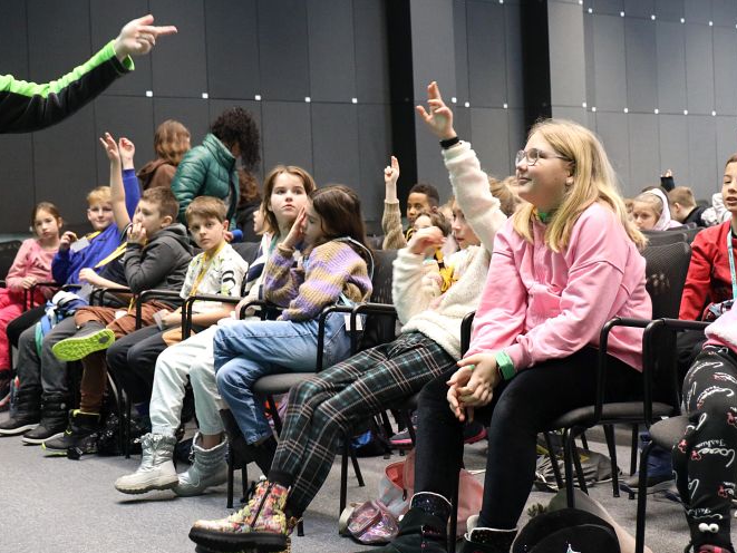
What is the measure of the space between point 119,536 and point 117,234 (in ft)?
7.93

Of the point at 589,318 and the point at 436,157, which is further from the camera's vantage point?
the point at 436,157

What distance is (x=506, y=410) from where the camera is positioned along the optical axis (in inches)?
97.5

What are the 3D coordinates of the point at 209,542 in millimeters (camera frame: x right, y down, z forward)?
(-395, 659, 2716)

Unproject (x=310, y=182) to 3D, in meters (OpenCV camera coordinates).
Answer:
(-0.22, -0.35, 4.17)

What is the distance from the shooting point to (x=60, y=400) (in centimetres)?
488

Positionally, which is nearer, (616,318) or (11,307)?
(616,318)

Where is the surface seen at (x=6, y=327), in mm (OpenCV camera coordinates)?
(-1902, 266, 5733)

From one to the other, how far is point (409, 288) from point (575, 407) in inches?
34.5

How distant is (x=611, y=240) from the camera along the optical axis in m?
2.65

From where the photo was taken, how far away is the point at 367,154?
28.7 ft

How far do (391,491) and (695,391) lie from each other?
113cm

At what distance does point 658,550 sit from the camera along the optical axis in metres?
2.96

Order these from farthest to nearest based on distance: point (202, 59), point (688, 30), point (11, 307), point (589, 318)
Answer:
1. point (688, 30)
2. point (202, 59)
3. point (11, 307)
4. point (589, 318)

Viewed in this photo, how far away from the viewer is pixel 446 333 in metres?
2.94

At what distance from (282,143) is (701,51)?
16.4ft

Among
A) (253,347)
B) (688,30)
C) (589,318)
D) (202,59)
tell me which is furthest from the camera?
(688,30)

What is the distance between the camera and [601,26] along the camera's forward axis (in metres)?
10.3

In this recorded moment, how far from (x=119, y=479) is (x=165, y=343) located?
0.59m

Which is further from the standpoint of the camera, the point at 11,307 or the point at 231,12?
the point at 231,12

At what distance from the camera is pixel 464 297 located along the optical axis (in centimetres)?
302

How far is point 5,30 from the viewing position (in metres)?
7.06

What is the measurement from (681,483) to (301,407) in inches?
41.6
